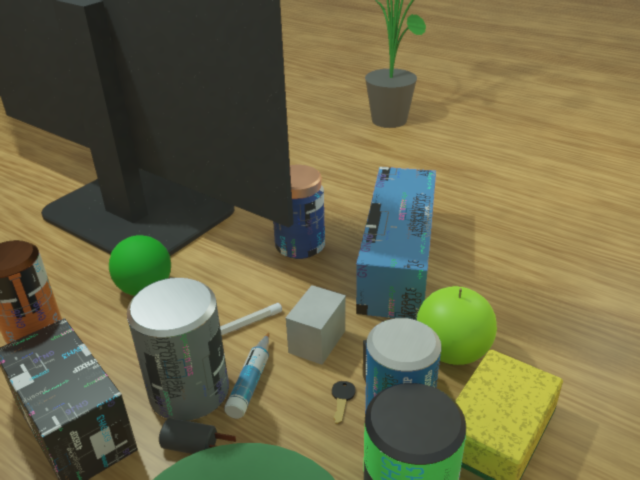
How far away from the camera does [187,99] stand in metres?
0.683

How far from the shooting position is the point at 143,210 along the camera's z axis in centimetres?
83.0

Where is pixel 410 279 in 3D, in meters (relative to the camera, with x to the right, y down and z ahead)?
(0.090, 0.039, 0.645)

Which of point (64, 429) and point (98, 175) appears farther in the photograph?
point (98, 175)

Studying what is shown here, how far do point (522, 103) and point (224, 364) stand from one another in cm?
78.3

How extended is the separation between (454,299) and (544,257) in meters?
0.218

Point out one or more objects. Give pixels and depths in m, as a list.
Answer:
- key [342,397]: 0.589 m
- marker [248,379]: 0.590 m

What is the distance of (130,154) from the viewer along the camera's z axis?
783 mm

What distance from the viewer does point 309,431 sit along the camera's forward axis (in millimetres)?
562

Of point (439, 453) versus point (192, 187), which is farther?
point (192, 187)

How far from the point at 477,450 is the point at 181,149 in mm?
448

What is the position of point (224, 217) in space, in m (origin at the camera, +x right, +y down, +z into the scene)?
(-0.124, -0.029, 0.838)

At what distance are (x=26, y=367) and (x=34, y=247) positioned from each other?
0.347 feet

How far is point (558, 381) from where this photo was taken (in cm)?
55.0

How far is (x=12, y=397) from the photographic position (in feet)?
1.978

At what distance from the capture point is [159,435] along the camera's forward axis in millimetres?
540

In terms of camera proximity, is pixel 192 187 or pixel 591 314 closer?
pixel 591 314

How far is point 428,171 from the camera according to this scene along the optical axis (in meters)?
0.797
